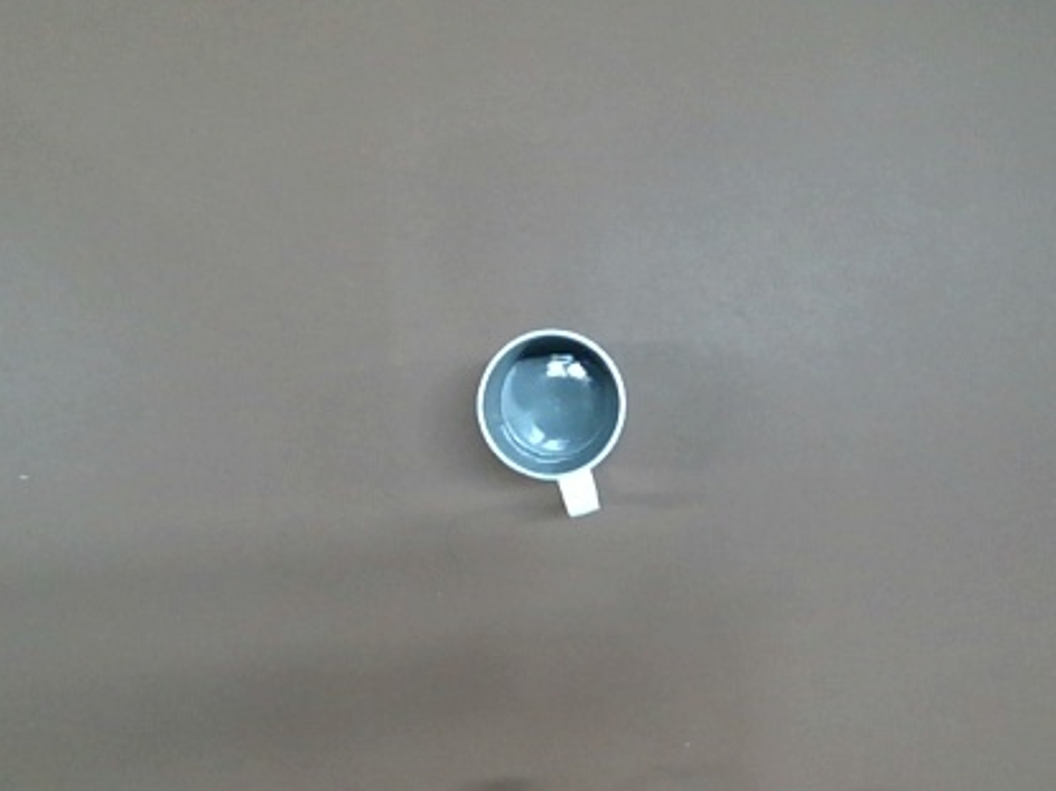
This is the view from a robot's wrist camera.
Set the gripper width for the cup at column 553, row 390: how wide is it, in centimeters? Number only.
8.9
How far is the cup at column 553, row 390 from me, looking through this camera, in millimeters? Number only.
634
